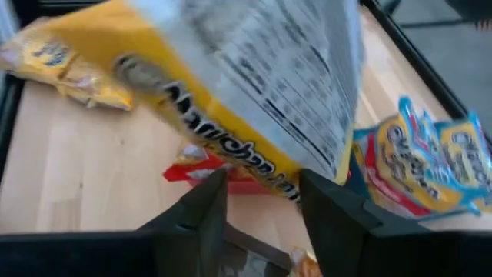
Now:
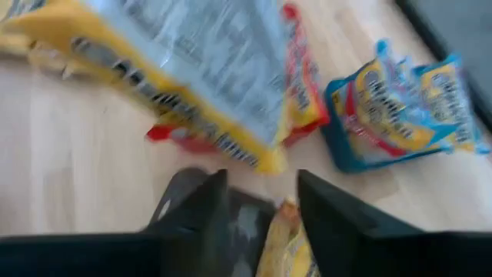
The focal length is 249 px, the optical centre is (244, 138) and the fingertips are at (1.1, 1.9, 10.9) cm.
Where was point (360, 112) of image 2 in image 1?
[380, 166]
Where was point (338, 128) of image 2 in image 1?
[360, 180]
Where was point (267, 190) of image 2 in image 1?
[280, 241]
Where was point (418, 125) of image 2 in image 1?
[445, 185]
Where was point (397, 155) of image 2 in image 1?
[421, 215]
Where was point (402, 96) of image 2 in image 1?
[427, 153]
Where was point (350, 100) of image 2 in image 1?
[371, 152]
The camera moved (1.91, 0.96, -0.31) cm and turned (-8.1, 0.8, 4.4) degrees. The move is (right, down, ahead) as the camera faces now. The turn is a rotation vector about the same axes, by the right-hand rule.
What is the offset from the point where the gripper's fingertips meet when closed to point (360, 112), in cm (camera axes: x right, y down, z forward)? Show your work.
In image 1: (380, 166)
Lens distortion: small, but the point shifts too little to triangulate reliably
Estimated depth ~ 29.5 cm
Right of the camera = (x - centre x) * depth / focal length = (360 - 244) * 29.5 / 249 = 13.7 cm
Down from the camera = (y - centre y) * depth / focal length = (112 - 138) * 29.5 / 249 = -3.1 cm
From the fingertips = (right, down, depth) - fingertips = (13.7, -3.1, 29.5) - (1.1, 1.9, 10.9) = (12.6, -5.0, 18.6) cm
Would the fingertips close on that exact spot? no
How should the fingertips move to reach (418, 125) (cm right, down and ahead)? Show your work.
In image 1: (445, 185)
Lens distortion: small
Without the rotation = (445, 185) rotated by (8.1, -0.8, -4.4) degrees = (439, 134)
Disparity in x = 439 - 418 = 21 px
Pixels from centre = 439 - 244 = 195 px
Depth = (focal length * move right - pixels from centre * move ahead) / disparity = (249 * 1.91 - 195 * (-0.31)) / 21 = (475.59 - (-60.45)) / 21 = 536.04 / 21 = 25.5 cm
Right of the camera ~ 18.0 cm
Down from the camera ~ -1.4 cm
From the fingertips = (right, down, depth) - fingertips = (18.0, -1.4, 25.5) - (1.1, 1.9, 10.9) = (16.9, -3.3, 14.6) cm
Would the fingertips close on that exact spot? no
